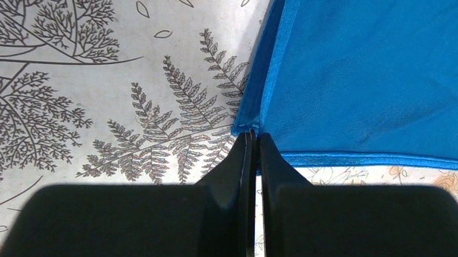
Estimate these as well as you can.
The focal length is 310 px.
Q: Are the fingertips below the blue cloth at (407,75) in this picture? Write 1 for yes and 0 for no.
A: 1.
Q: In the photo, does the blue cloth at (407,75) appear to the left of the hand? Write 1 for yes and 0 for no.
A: 0
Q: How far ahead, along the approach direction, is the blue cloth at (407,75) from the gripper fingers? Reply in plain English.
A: The approach depth from the fingertips to the blue cloth at (407,75) is about 0.052 m.
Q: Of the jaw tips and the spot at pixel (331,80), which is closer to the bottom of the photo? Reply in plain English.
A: The jaw tips are nearer the bottom of the photo than the spot at pixel (331,80).
